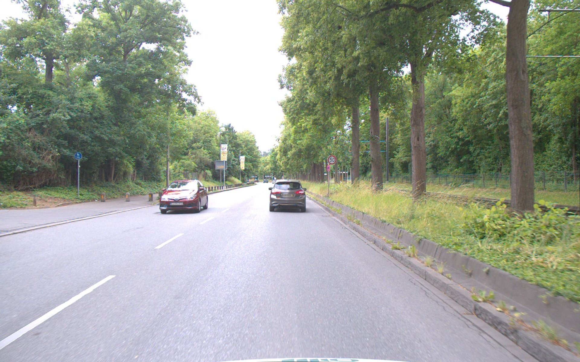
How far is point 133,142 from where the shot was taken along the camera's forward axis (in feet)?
112

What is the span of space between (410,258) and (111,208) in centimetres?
2058

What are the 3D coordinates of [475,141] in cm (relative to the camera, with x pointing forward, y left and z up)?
(4811, -1778, 344)

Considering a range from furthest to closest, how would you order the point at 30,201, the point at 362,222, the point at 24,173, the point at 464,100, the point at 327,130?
the point at 327,130
the point at 464,100
the point at 24,173
the point at 30,201
the point at 362,222

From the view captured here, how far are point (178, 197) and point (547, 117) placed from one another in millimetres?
27210

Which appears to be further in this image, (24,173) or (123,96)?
(123,96)

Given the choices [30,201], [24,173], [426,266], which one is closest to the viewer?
[426,266]

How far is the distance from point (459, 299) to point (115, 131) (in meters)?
30.6

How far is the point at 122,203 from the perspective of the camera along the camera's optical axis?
96.6ft

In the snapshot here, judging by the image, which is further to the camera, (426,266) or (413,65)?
(413,65)

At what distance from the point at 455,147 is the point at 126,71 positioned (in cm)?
3350

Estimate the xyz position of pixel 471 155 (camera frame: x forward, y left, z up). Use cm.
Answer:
(4815, -1744, 214)

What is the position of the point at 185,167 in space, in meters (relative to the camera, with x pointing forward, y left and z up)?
(71.63, 16.04, 1.45)

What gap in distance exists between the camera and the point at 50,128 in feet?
93.9

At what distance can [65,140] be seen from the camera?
30219mm

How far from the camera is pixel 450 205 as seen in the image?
13.3m

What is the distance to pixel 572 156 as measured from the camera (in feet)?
104

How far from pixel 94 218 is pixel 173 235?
8.26 meters

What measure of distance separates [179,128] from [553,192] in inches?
1434

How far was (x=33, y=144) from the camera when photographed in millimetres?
27452

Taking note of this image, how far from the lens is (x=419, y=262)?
8.40m

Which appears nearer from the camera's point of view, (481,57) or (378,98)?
(481,57)

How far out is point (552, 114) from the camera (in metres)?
32.9
